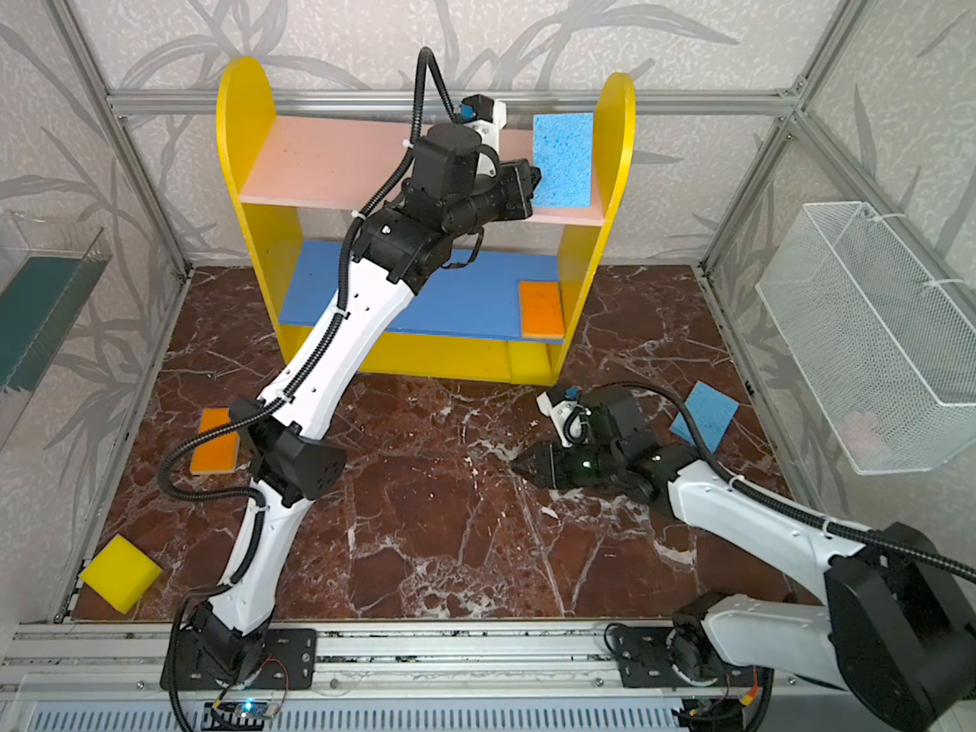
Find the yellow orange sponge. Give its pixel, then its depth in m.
(540, 302), 0.959 m
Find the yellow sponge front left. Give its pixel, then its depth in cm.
(121, 573), 80.9 cm
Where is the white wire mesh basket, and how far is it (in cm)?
(900, 372), 64.2 cm
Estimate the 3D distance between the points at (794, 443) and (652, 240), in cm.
49.0
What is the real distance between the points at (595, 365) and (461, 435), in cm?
30.5
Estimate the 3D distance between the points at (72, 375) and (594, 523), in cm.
87.7
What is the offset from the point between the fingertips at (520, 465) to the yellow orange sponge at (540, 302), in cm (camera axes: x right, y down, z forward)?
5.1, -25.5, 9.7
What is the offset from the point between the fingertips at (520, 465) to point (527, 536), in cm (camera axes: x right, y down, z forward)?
1.1, 11.1, 0.1
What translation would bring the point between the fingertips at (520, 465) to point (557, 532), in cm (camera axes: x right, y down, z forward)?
5.9, 10.6, 0.6
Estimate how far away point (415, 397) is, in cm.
102.0
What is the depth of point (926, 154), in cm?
75.5
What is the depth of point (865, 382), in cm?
81.2
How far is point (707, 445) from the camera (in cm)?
94.4
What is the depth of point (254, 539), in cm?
60.5
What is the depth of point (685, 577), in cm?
82.7
